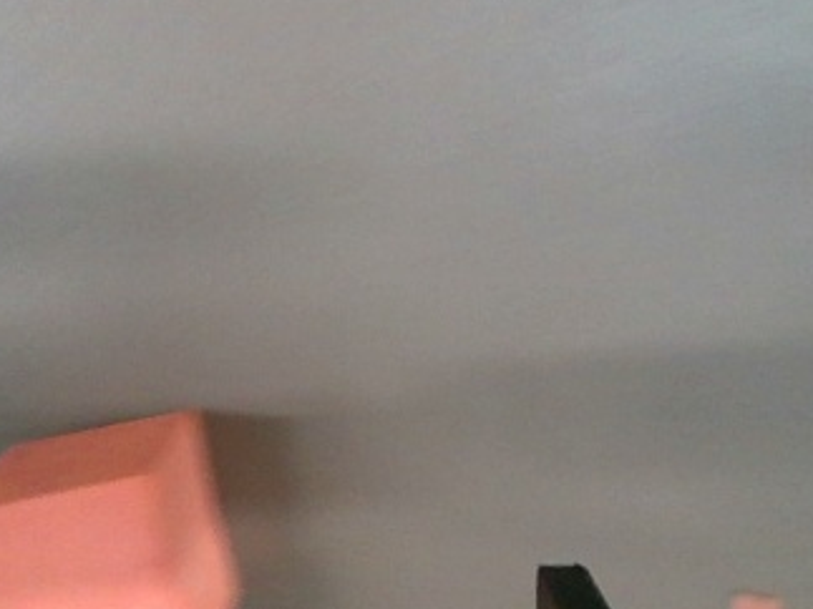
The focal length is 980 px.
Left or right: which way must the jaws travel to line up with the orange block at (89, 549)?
Left.
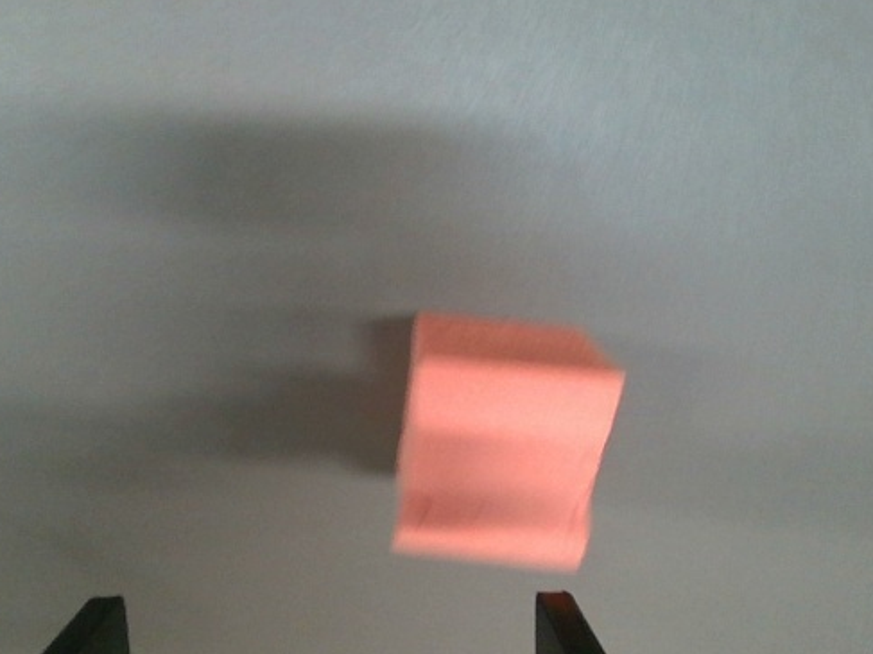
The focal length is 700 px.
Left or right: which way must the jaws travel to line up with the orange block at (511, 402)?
Right.
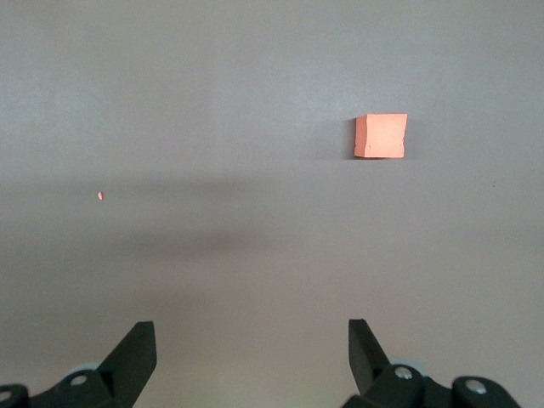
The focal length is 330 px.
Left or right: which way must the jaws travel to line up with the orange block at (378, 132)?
Right.
